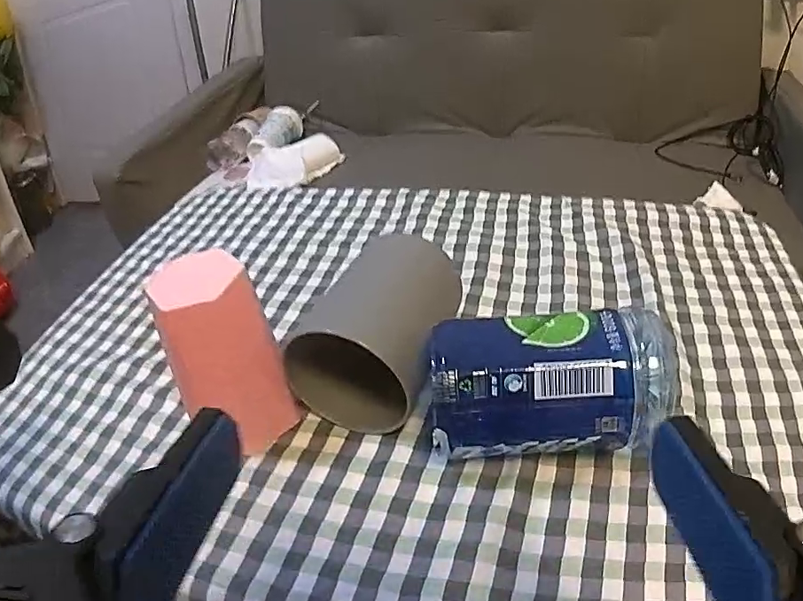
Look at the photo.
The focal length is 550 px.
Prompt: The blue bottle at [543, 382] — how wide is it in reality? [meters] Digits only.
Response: 0.063

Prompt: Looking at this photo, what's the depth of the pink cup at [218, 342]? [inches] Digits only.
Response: 9.4

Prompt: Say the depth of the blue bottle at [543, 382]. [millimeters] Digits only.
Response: 230

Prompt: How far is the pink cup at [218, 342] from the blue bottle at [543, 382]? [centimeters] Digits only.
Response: 15.0

